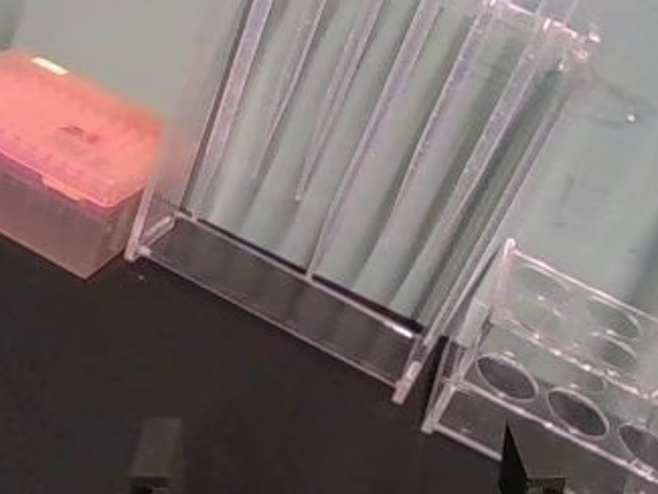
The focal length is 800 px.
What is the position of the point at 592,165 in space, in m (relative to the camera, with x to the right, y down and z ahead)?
(0.126, -0.040, 0.384)

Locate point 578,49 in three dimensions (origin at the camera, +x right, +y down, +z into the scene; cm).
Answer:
(9.8, -7.8, 31.1)

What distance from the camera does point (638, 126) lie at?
37.1 centimetres

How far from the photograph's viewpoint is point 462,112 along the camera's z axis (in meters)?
0.386

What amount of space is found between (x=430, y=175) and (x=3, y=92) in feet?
0.712

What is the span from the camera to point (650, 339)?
398 millimetres

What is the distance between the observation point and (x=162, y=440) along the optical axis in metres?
0.155

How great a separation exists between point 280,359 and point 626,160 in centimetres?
18.8

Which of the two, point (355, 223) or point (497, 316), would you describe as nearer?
point (497, 316)

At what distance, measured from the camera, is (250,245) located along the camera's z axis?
45.0cm

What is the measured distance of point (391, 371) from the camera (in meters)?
0.397

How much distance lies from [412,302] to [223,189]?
4.76 inches

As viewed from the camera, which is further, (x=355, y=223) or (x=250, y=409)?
(x=355, y=223)

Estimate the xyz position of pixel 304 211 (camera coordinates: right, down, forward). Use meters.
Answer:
(-0.013, -0.020, 0.435)

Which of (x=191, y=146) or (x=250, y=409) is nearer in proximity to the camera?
(x=250, y=409)

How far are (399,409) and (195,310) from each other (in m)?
0.107

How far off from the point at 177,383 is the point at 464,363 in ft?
0.410

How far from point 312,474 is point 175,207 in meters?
0.173

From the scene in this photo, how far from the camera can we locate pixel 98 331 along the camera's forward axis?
1.141 ft

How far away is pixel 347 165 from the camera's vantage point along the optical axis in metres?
0.416

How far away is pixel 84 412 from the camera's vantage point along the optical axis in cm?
30.7
